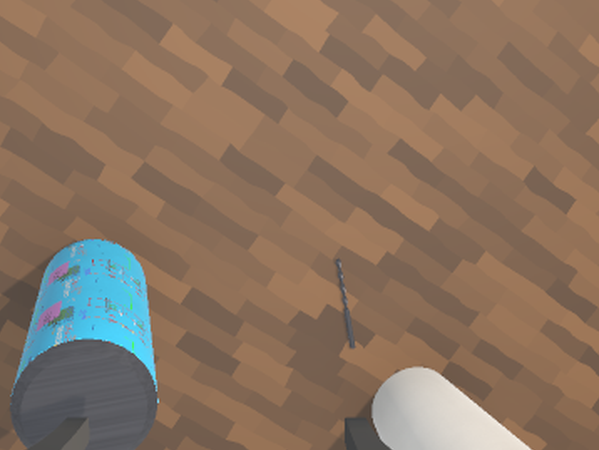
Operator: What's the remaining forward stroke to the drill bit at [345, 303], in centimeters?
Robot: Estimated 27.1 centimeters.
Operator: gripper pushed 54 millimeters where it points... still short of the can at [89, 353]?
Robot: yes
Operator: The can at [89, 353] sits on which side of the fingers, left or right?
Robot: Easy: left.
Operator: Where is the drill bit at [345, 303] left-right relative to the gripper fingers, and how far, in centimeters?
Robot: Just about 5.6 centimeters right.
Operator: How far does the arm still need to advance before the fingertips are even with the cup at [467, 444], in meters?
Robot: Around 0.195 meters forward.
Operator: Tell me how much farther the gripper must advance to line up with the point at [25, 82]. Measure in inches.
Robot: About 8.6 inches along the axis.
